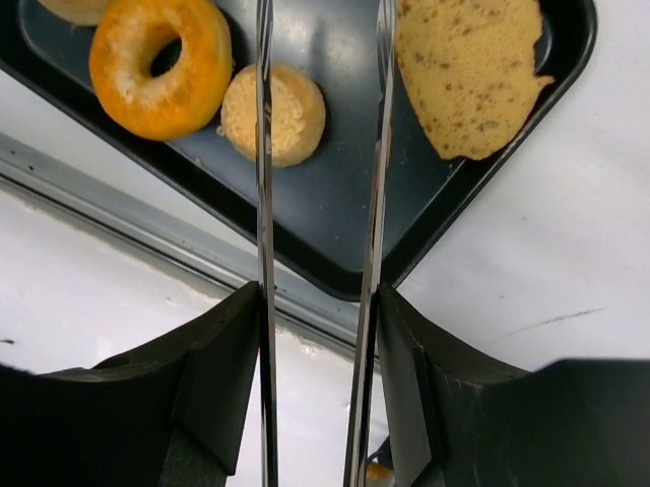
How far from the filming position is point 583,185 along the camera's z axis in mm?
268

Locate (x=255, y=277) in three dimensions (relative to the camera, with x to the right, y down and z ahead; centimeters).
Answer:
(-6.4, 3.0, 32.2)

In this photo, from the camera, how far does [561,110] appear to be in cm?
25.5

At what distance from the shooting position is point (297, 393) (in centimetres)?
34.8

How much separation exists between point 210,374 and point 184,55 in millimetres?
217

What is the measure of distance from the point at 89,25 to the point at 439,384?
0.33 meters

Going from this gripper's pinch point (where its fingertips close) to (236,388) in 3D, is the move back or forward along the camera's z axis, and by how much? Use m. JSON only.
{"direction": "back", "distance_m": 0.039}

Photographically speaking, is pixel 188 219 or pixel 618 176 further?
pixel 188 219

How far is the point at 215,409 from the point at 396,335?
4.7cm

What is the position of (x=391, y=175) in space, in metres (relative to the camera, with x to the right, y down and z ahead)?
(0.040, -0.046, 0.281)

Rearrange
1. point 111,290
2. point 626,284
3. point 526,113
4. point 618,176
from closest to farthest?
1. point 526,113
2. point 618,176
3. point 626,284
4. point 111,290

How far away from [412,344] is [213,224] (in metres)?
0.25

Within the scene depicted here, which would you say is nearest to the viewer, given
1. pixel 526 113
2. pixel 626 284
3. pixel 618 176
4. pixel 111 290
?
pixel 526 113

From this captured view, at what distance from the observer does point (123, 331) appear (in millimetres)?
350

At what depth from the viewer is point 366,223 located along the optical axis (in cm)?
29.5

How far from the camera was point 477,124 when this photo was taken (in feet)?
0.79

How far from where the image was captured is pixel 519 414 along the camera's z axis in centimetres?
4.1

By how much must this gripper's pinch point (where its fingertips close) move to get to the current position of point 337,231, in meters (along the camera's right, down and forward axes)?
(0.009, -0.026, 0.150)

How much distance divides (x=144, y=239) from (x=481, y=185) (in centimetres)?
26.1

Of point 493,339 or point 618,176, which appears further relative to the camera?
point 493,339

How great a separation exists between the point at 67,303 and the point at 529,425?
402 millimetres

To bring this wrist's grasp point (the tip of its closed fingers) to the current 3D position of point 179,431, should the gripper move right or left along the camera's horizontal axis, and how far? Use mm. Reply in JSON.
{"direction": "left", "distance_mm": 22}

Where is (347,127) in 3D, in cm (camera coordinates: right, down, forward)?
(0.9, -7.8, 27.4)

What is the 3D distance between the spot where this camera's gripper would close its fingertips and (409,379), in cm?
7.1

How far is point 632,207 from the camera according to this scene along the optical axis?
0.27m

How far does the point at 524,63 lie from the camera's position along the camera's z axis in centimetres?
22.9
